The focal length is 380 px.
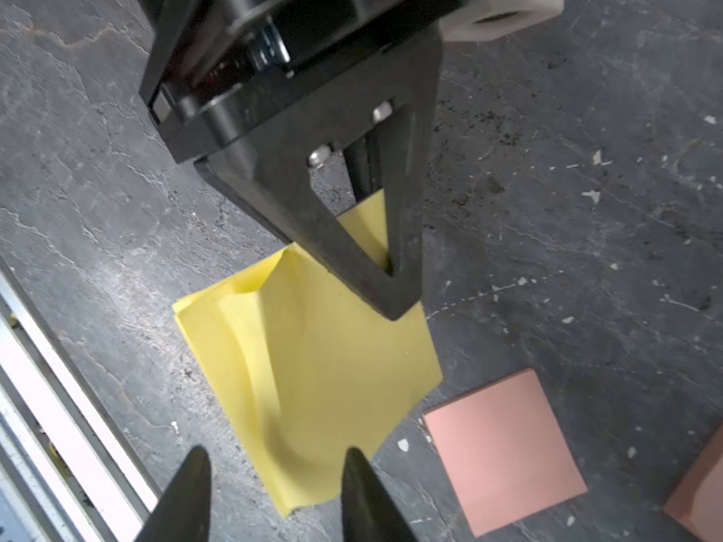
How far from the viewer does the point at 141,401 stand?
25.5cm

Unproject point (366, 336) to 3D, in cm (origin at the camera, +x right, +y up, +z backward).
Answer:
(0.0, -2.1, -13.6)

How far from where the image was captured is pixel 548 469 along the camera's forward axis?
0.29m

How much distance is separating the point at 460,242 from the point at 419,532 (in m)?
0.18

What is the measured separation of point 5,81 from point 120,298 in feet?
0.61

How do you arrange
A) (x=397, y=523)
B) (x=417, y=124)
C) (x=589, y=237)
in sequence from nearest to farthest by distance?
(x=397, y=523)
(x=417, y=124)
(x=589, y=237)

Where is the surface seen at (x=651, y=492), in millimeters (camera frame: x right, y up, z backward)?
(179, -130, -301)

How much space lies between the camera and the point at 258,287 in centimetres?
10.8

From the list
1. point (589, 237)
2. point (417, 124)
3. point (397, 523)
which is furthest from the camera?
point (589, 237)

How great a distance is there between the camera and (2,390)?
0.24m

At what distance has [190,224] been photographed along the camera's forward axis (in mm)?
261

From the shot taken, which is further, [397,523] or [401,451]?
[401,451]

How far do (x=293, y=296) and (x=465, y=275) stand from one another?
19.3 centimetres

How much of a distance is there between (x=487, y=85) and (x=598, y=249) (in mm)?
129

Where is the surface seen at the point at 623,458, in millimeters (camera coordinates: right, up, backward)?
(164, -111, -299)

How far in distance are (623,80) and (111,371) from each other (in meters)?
0.41

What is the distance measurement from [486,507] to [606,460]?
83 millimetres

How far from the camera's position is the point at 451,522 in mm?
285

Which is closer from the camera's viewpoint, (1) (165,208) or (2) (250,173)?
(2) (250,173)

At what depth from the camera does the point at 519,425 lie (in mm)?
288

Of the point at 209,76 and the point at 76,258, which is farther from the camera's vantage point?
the point at 76,258

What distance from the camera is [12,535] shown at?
0.24 metres

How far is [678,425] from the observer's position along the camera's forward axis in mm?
303
